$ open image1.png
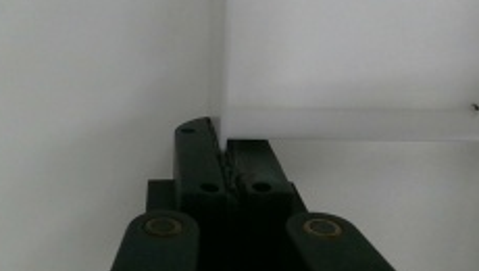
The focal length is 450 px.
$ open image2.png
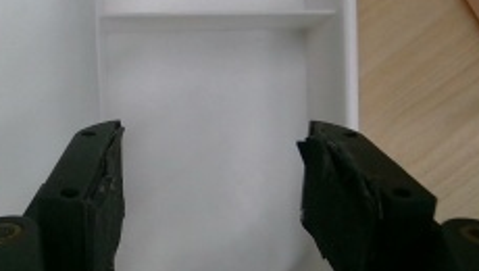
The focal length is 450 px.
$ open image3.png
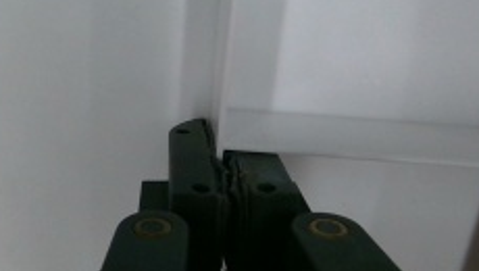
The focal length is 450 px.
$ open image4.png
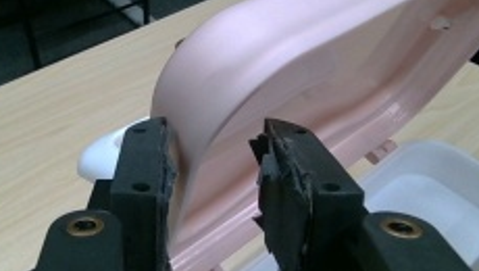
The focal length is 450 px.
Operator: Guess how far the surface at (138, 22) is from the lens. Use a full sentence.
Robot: From the viewpoint of this photo, the surface at (138, 22) is 1783 millimetres away.
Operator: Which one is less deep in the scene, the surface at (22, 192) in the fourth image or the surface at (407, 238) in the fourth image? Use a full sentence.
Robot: Out of the surface at (22, 192) in the fourth image and the surface at (407, 238) in the fourth image, closest to the camera is the surface at (407, 238) in the fourth image.
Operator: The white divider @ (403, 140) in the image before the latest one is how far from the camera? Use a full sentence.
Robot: The white divider @ (403, 140) in the image before the latest one appears at a camera distance of 140 millimetres.
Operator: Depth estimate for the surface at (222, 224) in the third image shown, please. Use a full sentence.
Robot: Looking through the camera, the surface at (222, 224) in the third image shown is about 84 millimetres away.
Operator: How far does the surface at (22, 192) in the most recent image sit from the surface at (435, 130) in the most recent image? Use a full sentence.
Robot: As the crow flies, the surface at (435, 130) in the most recent image to the surface at (22, 192) in the most recent image is 432 millimetres.
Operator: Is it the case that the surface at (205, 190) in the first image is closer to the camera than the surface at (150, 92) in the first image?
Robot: yes
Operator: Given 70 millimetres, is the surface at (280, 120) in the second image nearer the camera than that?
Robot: no
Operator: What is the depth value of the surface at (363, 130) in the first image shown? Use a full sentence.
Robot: Relative to the camera, the surface at (363, 130) in the first image shown sits at a depth of 137 millimetres.
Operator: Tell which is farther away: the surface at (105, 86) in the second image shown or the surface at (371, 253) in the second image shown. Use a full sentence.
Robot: When the surface at (105, 86) in the second image shown and the surface at (371, 253) in the second image shown are compared by camera distance, the farther is the surface at (105, 86) in the second image shown.
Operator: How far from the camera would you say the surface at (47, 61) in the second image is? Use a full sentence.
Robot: In camera coordinates, the surface at (47, 61) in the second image has a depth of 149 millimetres.
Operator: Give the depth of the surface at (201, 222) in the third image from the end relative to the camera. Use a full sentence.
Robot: From the lens, the surface at (201, 222) in the third image from the end is about 164 millimetres away.
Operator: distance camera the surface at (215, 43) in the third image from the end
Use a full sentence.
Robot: Along the camera's viewing axis, the surface at (215, 43) in the third image from the end is 163 millimetres out.
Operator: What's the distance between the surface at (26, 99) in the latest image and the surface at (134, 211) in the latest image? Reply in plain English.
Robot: Straight-line distance, the surface at (26, 99) in the latest image to the surface at (134, 211) in the latest image: 486 millimetres.
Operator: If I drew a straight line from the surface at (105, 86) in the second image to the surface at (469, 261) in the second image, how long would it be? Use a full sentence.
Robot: The distance separating the surface at (105, 86) in the second image and the surface at (469, 261) in the second image is roughly 116 millimetres.
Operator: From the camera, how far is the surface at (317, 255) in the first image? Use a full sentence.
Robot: The distance between the camera and the surface at (317, 255) in the first image comes out to 69 millimetres.
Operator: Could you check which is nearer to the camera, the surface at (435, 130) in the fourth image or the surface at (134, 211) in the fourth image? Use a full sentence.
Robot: Between the surface at (435, 130) in the fourth image and the surface at (134, 211) in the fourth image, the one closer to the camera is the surface at (134, 211) in the fourth image.
